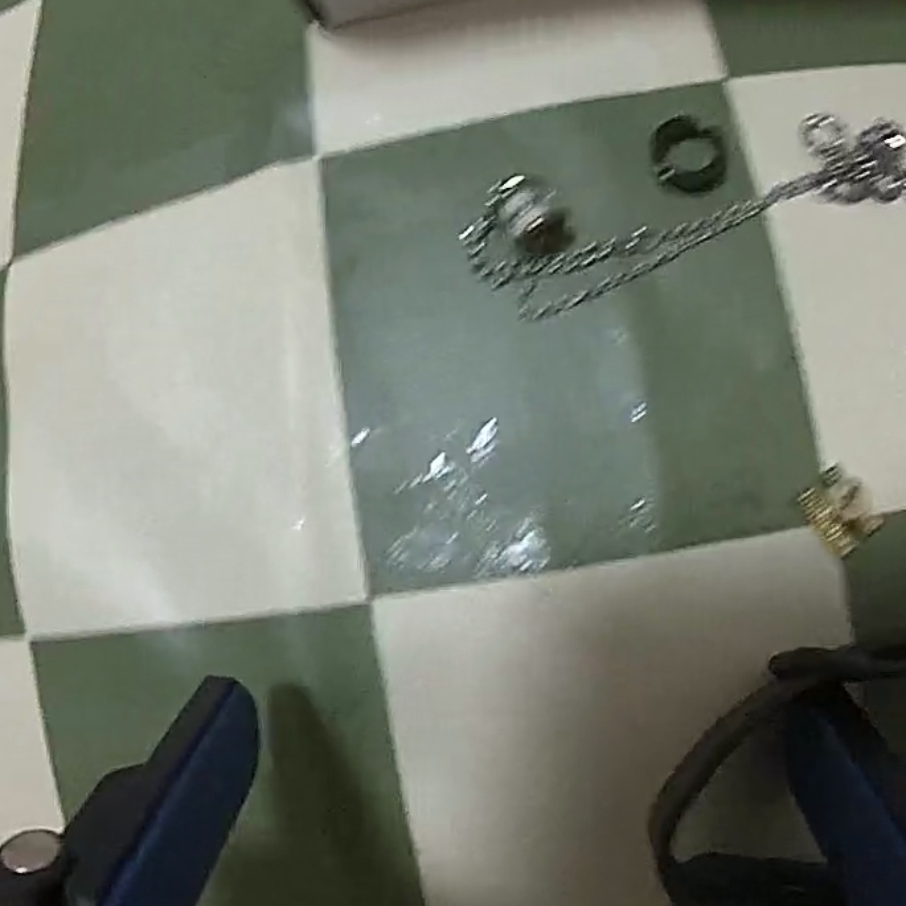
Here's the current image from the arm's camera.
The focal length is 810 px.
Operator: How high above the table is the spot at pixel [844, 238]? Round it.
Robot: 0 centimetres
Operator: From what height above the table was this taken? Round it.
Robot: 13 centimetres
